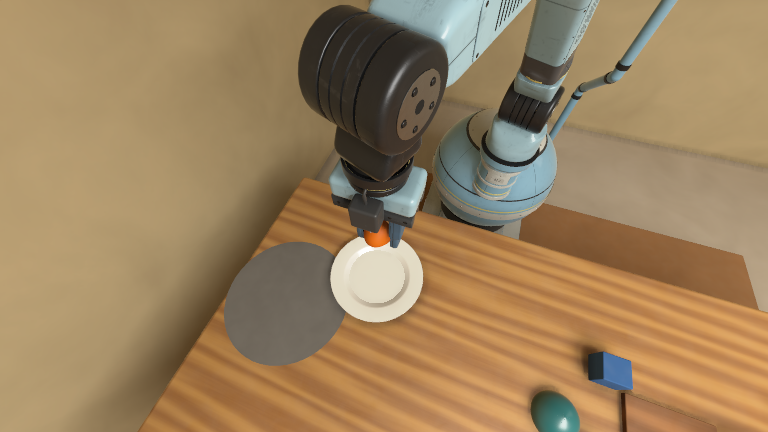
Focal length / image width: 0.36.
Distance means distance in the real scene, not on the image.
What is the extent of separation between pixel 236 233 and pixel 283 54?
867mm

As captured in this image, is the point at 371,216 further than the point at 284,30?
No

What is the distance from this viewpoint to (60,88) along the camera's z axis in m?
0.670

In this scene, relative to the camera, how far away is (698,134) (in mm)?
1952

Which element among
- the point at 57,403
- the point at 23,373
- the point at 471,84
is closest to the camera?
the point at 23,373

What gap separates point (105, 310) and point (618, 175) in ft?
8.965

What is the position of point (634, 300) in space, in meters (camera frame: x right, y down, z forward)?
(0.673, 0.227, 0.782)

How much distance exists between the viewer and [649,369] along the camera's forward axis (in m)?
0.696

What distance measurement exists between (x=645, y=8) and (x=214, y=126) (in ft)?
7.272

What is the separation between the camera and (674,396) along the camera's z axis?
666 mm

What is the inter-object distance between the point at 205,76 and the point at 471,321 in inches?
45.74

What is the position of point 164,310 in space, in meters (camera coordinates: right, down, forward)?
(-0.849, 0.366, 1.126)

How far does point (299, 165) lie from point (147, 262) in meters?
0.941

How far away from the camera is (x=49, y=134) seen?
0.675 metres

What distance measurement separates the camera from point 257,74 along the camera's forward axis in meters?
1.230

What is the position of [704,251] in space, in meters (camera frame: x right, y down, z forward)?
(1.821, 0.202, 1.654)

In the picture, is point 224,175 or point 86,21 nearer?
point 86,21

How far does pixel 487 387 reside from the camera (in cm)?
68.3

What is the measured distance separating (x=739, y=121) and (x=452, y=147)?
6.696ft

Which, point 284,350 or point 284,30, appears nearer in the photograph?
point 284,350

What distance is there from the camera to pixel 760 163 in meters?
1.963

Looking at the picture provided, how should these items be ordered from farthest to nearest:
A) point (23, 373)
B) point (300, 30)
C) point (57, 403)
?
point (300, 30)
point (57, 403)
point (23, 373)

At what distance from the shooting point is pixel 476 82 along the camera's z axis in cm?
219.6
